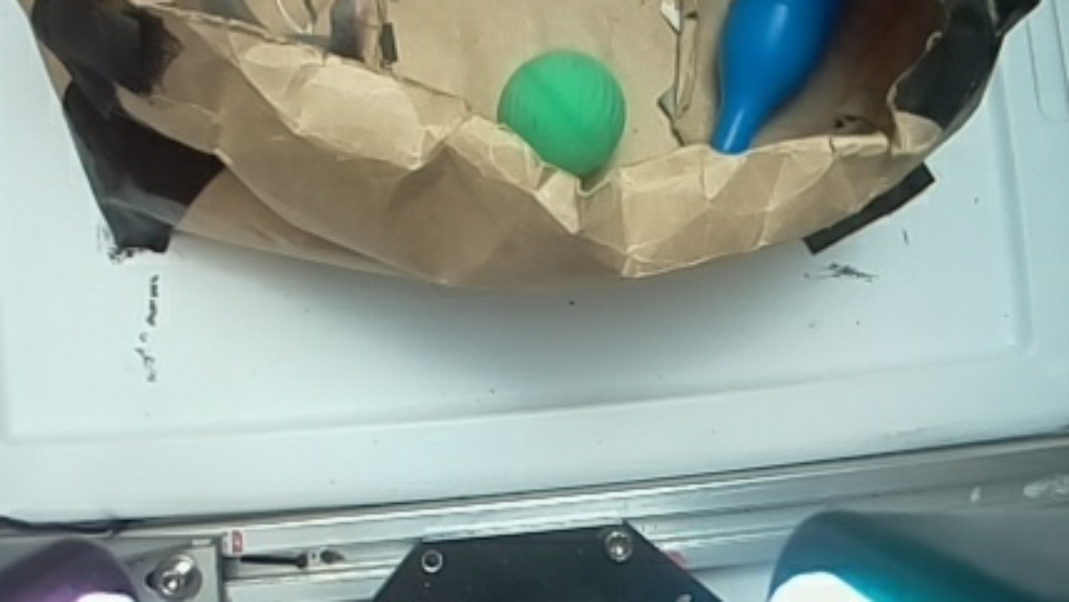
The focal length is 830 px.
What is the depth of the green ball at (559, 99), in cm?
27.9
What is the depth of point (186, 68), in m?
0.184
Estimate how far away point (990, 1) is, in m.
0.168
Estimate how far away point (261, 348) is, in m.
0.279
